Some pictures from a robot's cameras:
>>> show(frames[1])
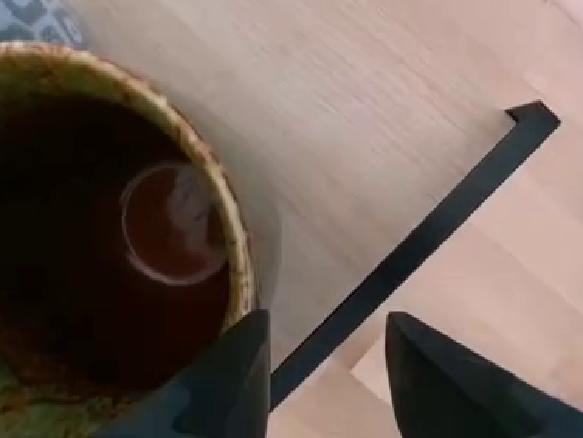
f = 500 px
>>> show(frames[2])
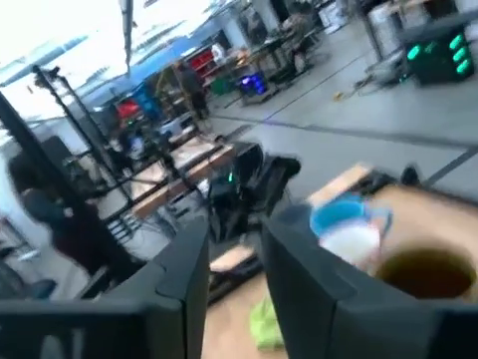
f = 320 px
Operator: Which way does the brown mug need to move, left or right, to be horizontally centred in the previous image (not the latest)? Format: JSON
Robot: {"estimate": "right"}
